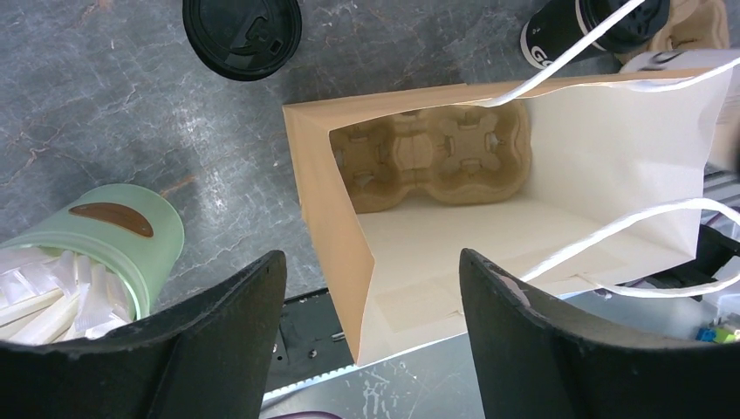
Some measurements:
What depth does the camera see the spot at 63,244 at?
a: 23.2 cm
b: 41.0 cm
Answer: a
How far is the spot at 384,27 from me, looking through this camera?
a: 21.1 cm
b: 73.0 cm
c: 39.2 cm
Answer: c
Say the depth of the spot at 170,223.
a: 36.3 cm
b: 24.9 cm
Answer: a
